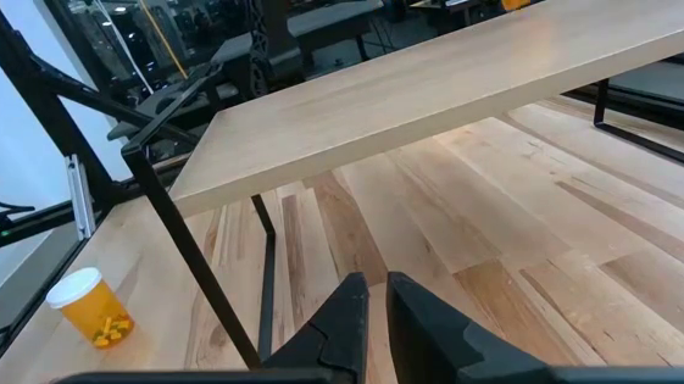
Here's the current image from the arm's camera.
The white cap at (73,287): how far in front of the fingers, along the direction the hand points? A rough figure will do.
20 centimeters
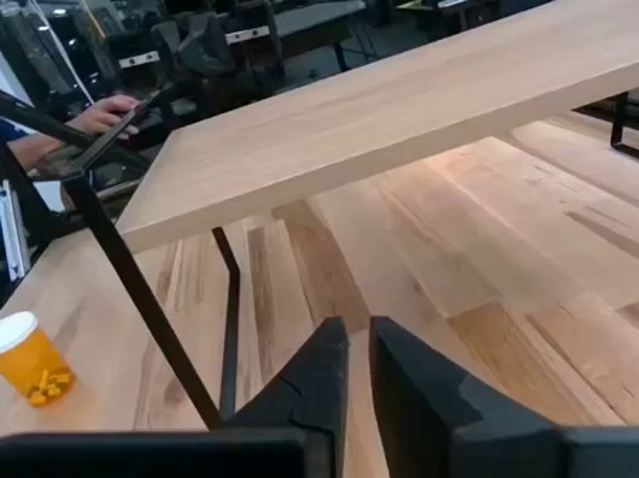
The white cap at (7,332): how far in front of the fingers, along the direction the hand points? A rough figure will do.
20 centimeters
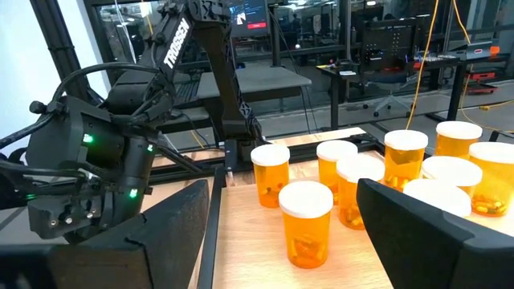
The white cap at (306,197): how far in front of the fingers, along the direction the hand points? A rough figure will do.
10 centimeters
